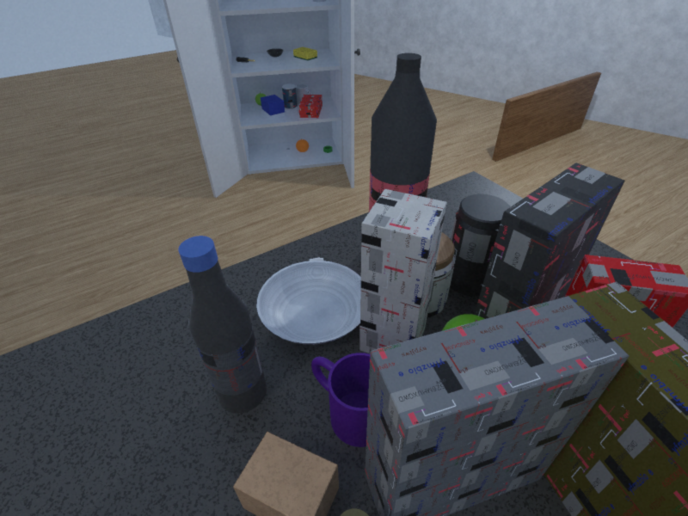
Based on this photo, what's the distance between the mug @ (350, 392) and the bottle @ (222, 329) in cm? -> 18.8
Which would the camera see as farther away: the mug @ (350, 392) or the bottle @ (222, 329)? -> mug
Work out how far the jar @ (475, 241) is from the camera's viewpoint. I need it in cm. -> 55.8
